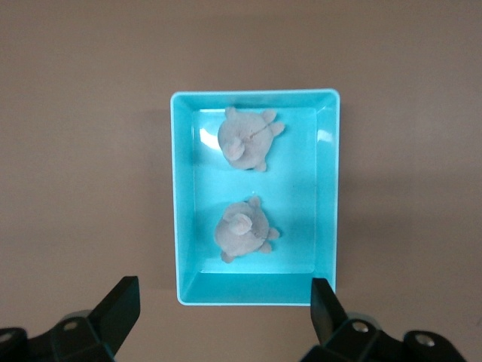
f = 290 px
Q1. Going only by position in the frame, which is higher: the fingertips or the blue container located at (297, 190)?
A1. The blue container located at (297, 190).

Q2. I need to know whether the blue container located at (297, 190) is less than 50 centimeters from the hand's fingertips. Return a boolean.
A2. True

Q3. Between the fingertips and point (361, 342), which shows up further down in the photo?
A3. Point (361, 342).

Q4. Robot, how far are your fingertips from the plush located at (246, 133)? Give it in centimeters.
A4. 34.4 centimeters.

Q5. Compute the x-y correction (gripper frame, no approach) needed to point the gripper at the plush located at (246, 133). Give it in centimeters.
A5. Right by 1.5 centimeters / up by 11.6 centimeters.

